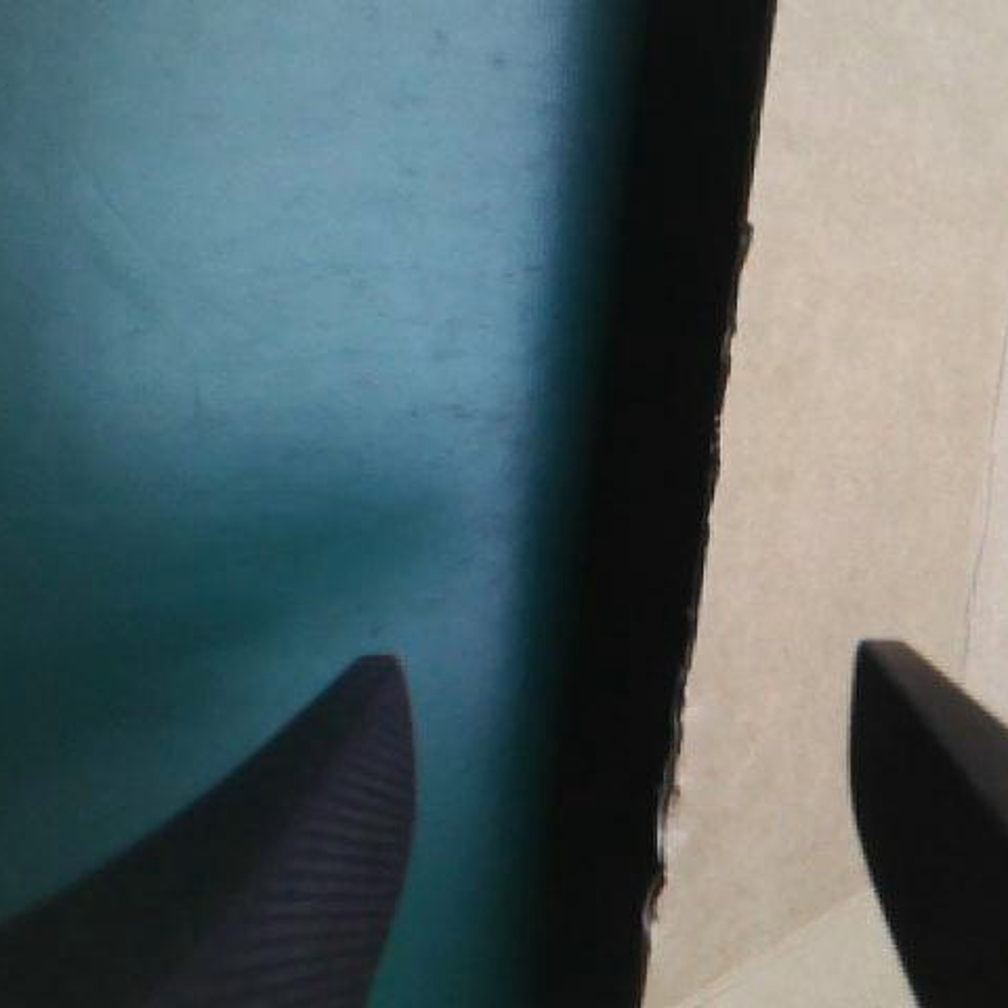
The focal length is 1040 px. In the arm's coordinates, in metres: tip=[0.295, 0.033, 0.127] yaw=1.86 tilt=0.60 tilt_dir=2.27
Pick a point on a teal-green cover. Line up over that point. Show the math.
Teal-green cover: pixel (282, 242)
Where the gripper would land: (467, 623)
Gap right in the picture ≈ -0.025 m
Gap up in the picture ≈ 0.057 m
Picture right, in the arm's axes = (cos(yaw), sin(yaw)) = (cos(1.86), sin(1.86)) = (-0.285, 0.958)
Picture up, in the arm's axes = (-sin(yaw), cos(yaw)) = (-0.958, -0.285)
Move = gap right · picture right + gap up · picture up = -0.025 · (-0.285, 0.958) + 0.057 · (-0.958, -0.285) = (-0.047, -0.040) m
Goal = tip + move = (0.295, 0.033) + (-0.047, -0.040) = (0.248, -0.007) m
Distance to move = √((-0.047)² + (-0.040)²) = 0.062 m
Lined up before the move (within 0.02 m)? 0.062 ≥ 0.02, so no
